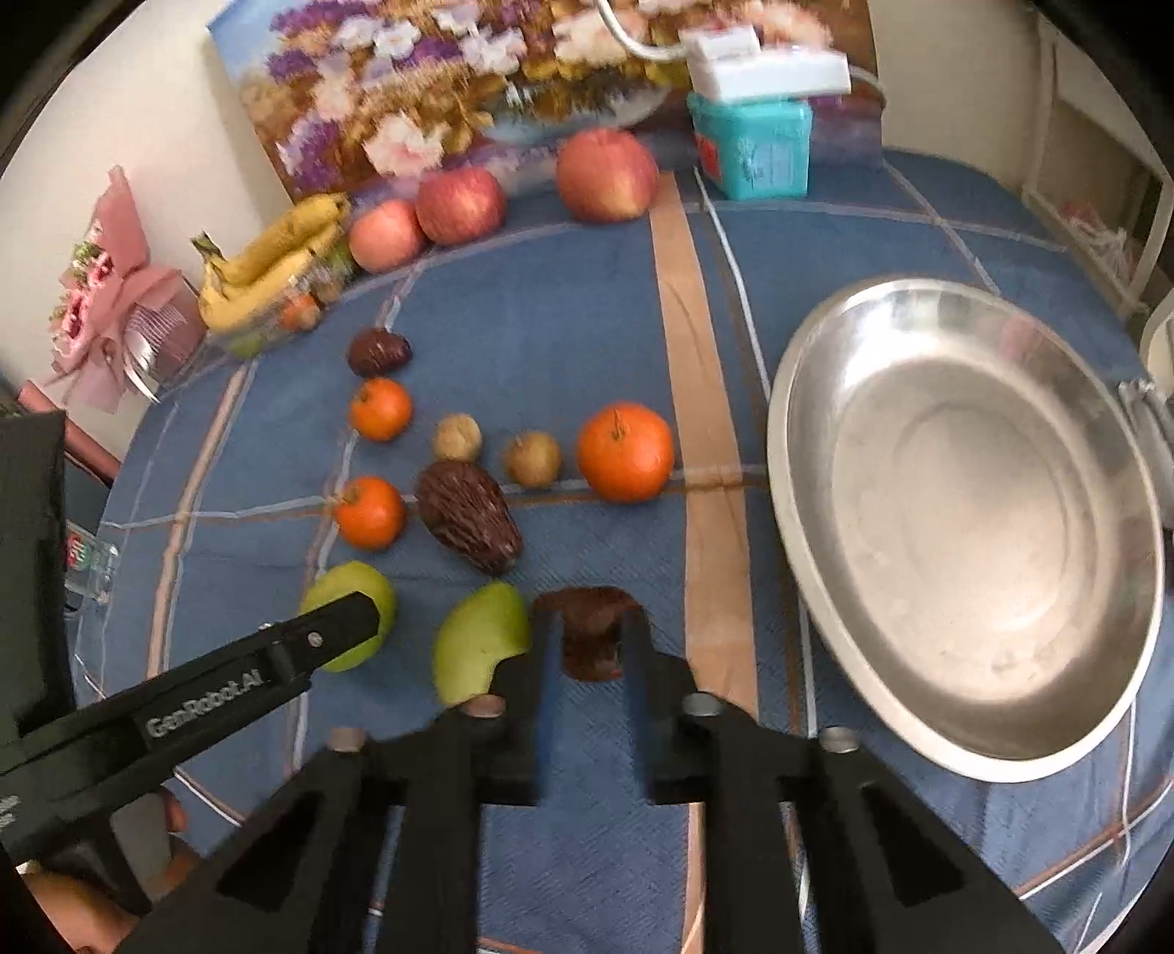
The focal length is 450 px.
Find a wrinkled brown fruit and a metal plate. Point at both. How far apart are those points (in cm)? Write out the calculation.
Wrinkled brown fruit: pixel (588, 632), depth ≈ 12.9 cm
Metal plate: pixel (800, 470), depth ≈ 15.0 cm
Gap in the image plane ≈ 9.2 cm
Depth gap = 15.0 - 12.9 = 2.1 cm
Distance = √(gap in the image plane² + depth gap²) = √(9.2² + 2.1²) = 9.4 cm
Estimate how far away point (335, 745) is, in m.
0.06
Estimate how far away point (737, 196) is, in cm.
26.1
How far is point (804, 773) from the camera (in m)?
0.06
